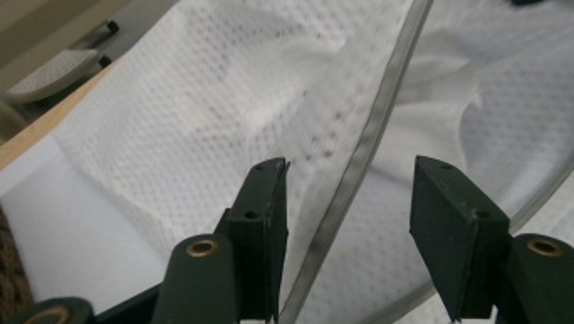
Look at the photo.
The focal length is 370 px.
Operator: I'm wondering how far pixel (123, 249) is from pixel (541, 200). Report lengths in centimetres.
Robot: About 23.8 cm
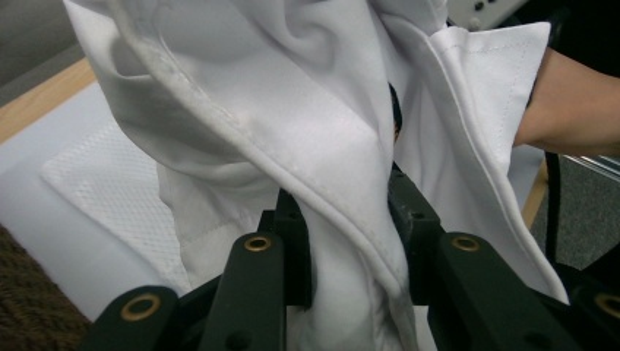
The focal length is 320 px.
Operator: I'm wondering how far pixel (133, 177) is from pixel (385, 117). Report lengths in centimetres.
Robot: About 31.0 cm
